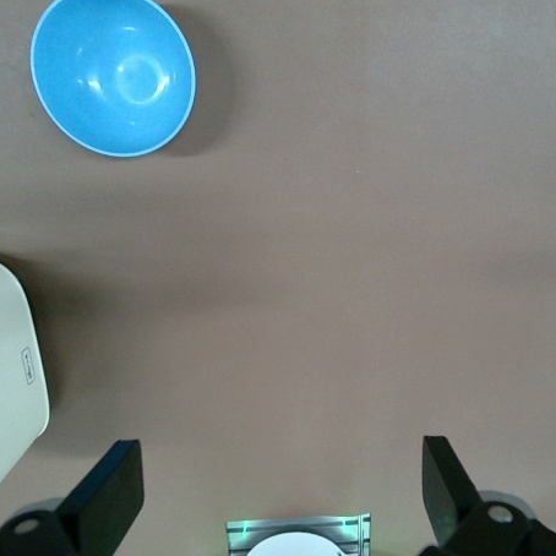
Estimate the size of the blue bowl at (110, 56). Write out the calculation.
Actual span ≈ 13.4 cm
Edges: (57, 125), (167, 15)
Apparent span = √((167 − 57)² + (125 − 15)²) = 156 px
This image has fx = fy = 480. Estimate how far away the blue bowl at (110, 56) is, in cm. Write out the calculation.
Distance from the camera = focal length × actual span / apparent span = 480 × 13.4 / 156 = 41.2 cm
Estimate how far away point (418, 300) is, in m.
0.536
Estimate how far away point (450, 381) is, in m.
0.573
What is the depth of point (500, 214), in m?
0.506
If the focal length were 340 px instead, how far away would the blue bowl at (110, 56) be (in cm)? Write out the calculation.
Distance from the camera = focal length × actual span / apparent span = 340 × 13.4 / 156 = 29.2 cm
